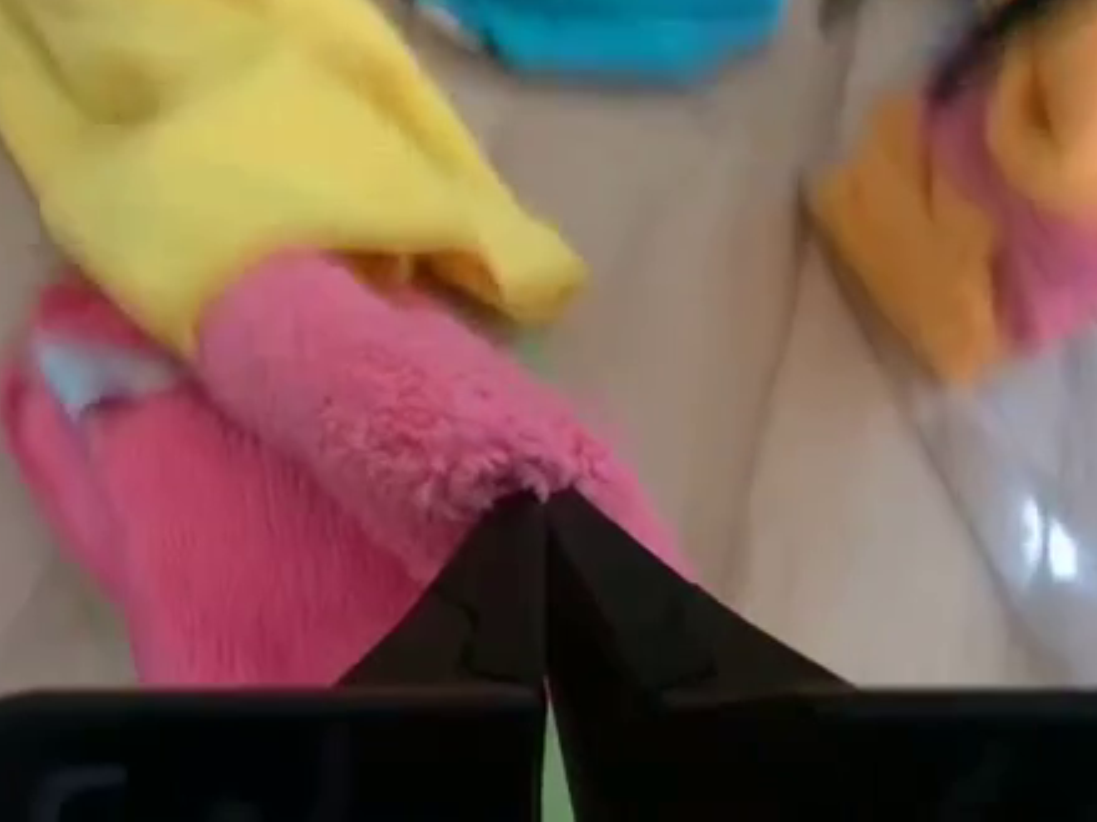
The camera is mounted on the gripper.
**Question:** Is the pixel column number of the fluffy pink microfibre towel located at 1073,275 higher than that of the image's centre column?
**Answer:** Yes

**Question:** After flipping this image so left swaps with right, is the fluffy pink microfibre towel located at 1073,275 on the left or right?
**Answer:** Left

